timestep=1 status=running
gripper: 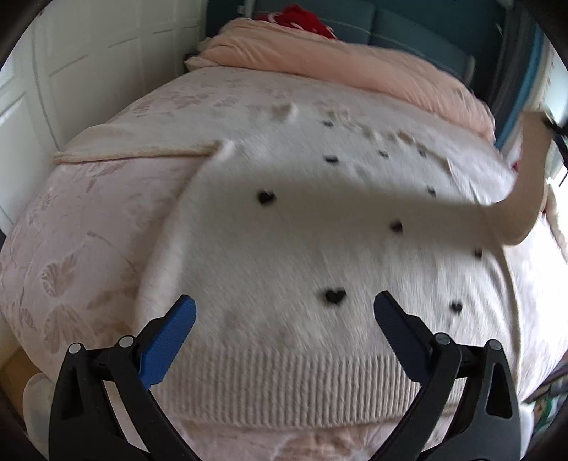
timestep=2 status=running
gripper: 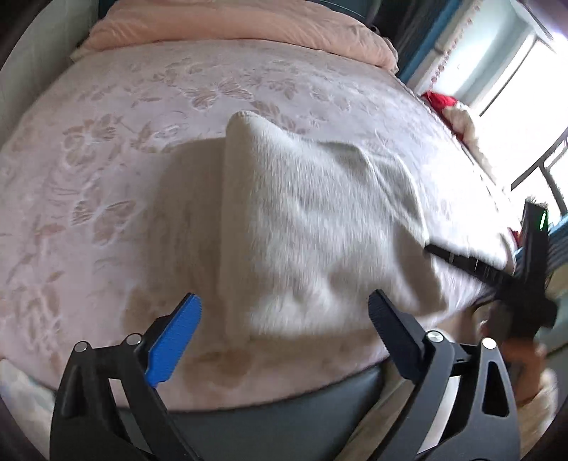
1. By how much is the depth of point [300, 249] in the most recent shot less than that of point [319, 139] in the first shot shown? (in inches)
6.3 inches.
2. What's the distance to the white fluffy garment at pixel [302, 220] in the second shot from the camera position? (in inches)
7.2 inches.
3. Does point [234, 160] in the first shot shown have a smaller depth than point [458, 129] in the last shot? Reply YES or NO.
YES.
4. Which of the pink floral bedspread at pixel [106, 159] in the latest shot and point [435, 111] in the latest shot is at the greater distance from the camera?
Point [435, 111] in the latest shot.
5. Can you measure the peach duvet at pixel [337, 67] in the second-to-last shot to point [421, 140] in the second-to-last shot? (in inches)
18.4 inches.
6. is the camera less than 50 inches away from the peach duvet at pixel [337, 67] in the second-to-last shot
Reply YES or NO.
YES.
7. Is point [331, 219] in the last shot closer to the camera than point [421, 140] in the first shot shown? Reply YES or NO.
YES.
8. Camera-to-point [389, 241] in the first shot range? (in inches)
8.5 inches.
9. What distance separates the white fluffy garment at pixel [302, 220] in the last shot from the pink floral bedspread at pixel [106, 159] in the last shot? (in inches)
10.6 inches.
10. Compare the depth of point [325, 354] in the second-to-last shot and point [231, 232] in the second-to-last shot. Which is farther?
Point [231, 232] in the second-to-last shot.
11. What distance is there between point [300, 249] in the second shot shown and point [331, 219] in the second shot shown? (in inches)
1.8 inches.
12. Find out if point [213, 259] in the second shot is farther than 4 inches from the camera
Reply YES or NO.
YES.
